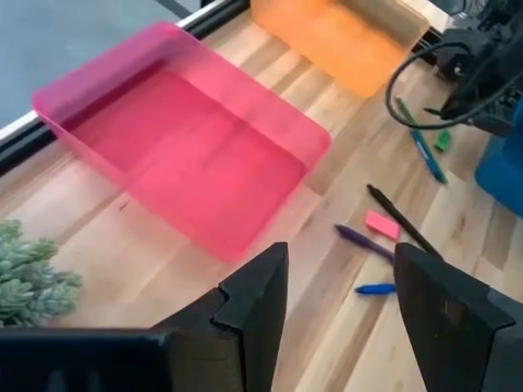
I need to move sideways to line up with the blue pen near (384, 289), and the move is 7.1 cm to the right.
For alignment with the pink eraser near (379, 223), the direction of travel is right.
Measured from the camera, the blue pen near (384, 289) is 42.0 cm away.
The remaining forward travel before the fingers are even with the pink eraser near (379, 223) is 32.5 cm.
In the end effector frame, the vertical misalignment between the approach axis and the blue pen near (384, 289) is 18.8 cm down.
